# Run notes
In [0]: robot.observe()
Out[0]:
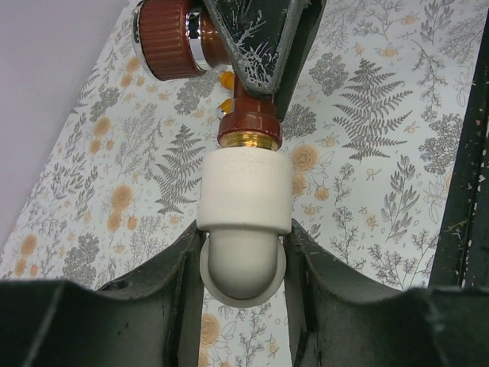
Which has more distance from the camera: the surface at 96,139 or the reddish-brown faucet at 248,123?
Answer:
Comparing how far the reddish-brown faucet at 248,123 and the surface at 96,139 are from the camera, the farther is the surface at 96,139.
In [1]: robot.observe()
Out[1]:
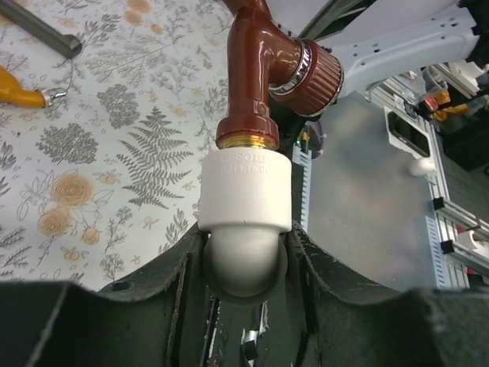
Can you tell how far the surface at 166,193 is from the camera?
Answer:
The camera depth at the surface at 166,193 is 410 mm.
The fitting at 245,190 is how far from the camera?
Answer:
From where the picture was taken, the fitting at 245,190 is about 111 mm away.
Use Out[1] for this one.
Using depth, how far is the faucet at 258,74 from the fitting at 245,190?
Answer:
The fitting at 245,190 lies at a distance from the faucet at 258,74 of about 57 mm.
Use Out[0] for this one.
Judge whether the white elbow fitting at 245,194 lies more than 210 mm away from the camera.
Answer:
no
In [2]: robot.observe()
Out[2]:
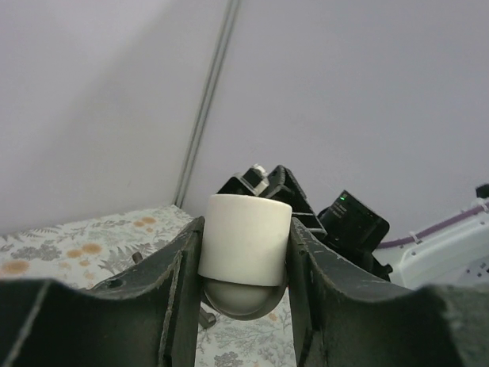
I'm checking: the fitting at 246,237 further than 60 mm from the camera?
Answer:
yes
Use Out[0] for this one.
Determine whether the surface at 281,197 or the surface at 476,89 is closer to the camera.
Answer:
Between the surface at 281,197 and the surface at 476,89, the one that comes first in depth is the surface at 281,197.
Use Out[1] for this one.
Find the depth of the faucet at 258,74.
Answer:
The faucet at 258,74 has a depth from the camera of 137 mm.
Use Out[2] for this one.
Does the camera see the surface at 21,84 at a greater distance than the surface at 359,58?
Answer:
no
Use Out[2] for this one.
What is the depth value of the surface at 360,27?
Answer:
Relative to the camera, the surface at 360,27 sits at a depth of 747 mm.
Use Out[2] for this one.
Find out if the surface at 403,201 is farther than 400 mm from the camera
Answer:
yes
